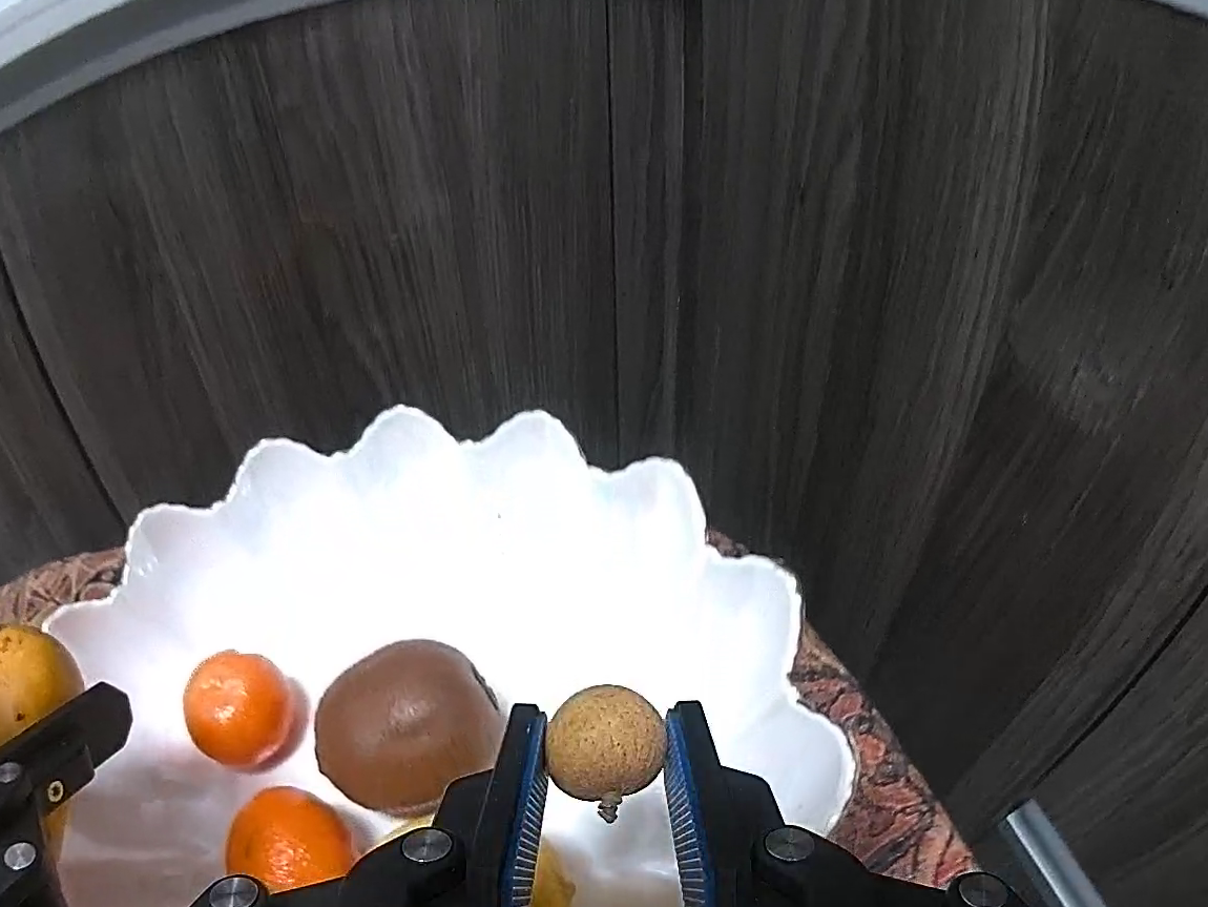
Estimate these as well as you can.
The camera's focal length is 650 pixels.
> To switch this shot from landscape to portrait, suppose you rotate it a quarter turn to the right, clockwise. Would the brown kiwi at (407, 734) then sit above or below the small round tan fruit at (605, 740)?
above
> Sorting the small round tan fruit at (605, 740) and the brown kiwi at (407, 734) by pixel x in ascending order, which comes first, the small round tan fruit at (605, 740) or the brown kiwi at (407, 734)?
the brown kiwi
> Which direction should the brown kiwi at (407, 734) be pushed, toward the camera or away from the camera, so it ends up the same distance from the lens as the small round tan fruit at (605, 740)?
toward the camera
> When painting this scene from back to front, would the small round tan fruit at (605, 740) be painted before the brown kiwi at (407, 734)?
no
